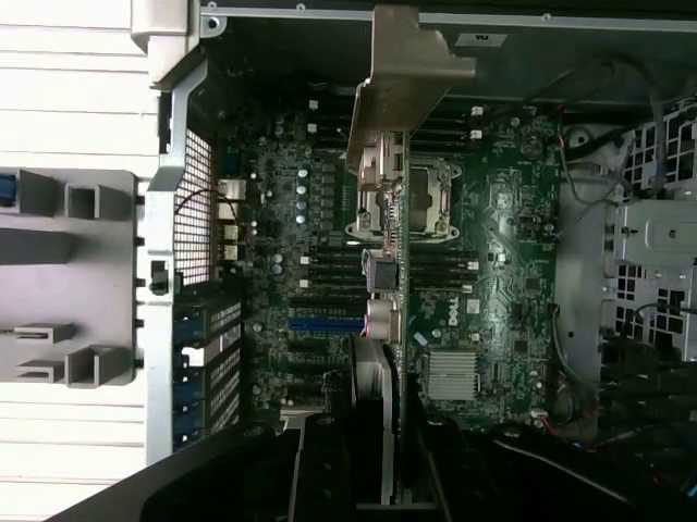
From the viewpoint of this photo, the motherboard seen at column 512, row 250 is 15.4 in away.
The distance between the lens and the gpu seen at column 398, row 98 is 4.4 in.
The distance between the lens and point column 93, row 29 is 15.9 in.
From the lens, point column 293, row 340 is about 15.5 in away.
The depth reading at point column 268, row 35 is 10.5 in.
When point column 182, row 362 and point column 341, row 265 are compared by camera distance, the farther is point column 341, row 265.
